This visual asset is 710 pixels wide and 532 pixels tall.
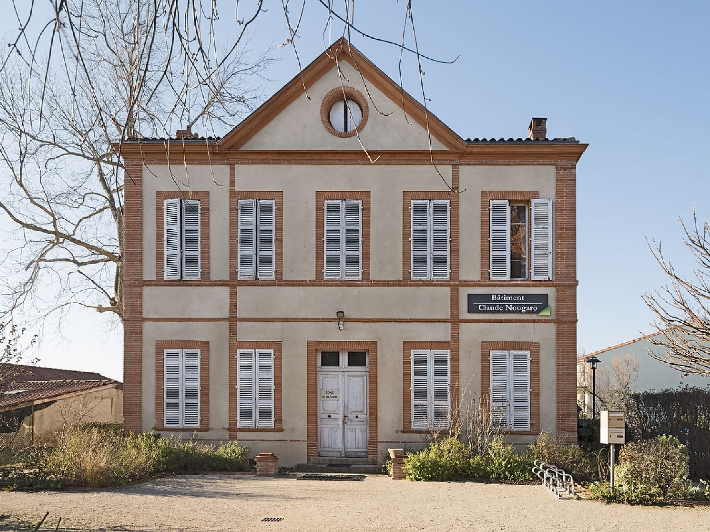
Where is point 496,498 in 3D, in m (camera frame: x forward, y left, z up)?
(12.16, -2.23, -3.68)

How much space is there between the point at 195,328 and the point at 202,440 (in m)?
2.43

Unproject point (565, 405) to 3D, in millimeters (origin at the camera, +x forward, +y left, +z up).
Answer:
(16438, -4493, -2988)

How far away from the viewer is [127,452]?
556 inches

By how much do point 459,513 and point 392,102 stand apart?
9656 millimetres

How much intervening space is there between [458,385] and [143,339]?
6.97m

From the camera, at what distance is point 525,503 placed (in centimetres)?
1171

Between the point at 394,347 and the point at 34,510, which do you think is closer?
the point at 34,510

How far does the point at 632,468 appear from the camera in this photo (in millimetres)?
12509

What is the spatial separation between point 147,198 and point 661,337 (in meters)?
20.2

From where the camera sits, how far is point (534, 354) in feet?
54.5

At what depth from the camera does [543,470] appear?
13.8 meters

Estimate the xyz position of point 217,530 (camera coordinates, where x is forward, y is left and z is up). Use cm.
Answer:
(929, 167, -321)

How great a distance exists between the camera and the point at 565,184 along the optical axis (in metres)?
17.0

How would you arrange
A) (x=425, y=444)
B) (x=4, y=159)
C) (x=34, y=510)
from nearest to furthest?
(x=34, y=510) < (x=425, y=444) < (x=4, y=159)

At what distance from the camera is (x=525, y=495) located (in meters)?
12.6

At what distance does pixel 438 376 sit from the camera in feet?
54.5

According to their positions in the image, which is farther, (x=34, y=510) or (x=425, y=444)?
(x=425, y=444)

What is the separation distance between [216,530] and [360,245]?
8.63 metres

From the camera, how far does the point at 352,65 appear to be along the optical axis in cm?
1703

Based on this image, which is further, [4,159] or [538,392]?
[4,159]

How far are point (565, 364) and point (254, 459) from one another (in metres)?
7.00

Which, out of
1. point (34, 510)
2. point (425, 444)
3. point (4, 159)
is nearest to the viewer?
point (34, 510)
